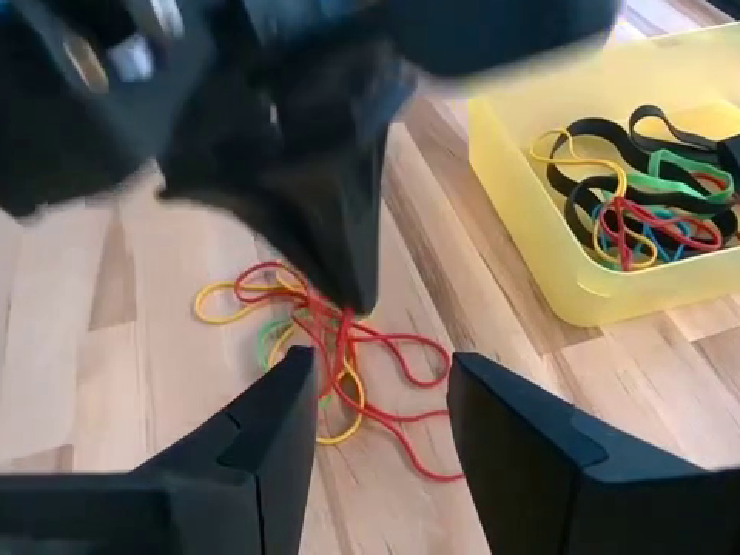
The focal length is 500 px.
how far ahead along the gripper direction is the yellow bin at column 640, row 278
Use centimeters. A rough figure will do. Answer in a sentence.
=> The fingertips would draw level with the yellow bin at column 640, row 278 after a forward move of 13 centimeters.
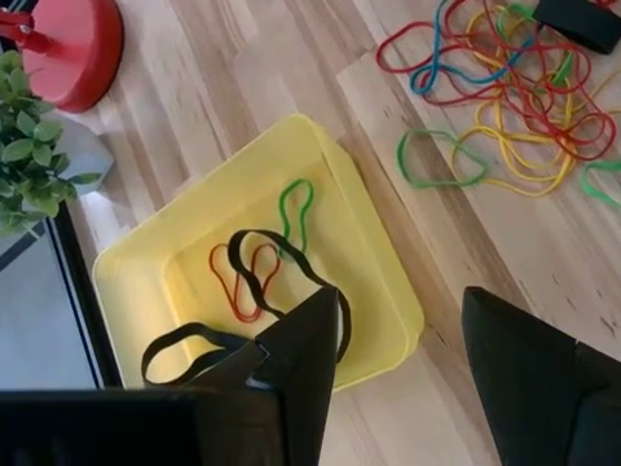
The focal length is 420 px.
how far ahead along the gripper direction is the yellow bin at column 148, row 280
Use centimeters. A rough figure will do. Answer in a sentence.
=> The fingertips would draw level with the yellow bin at column 148, row 280 after a forward move of 28 centimeters.
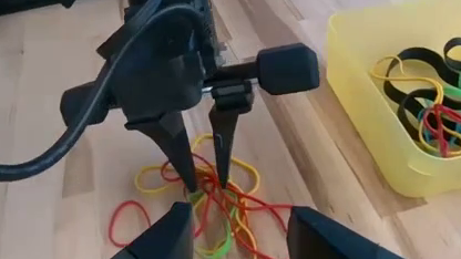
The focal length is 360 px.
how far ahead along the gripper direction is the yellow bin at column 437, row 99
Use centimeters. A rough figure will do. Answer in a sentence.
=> The fingertips would draw level with the yellow bin at column 437, row 99 after a forward move of 22 centimeters.
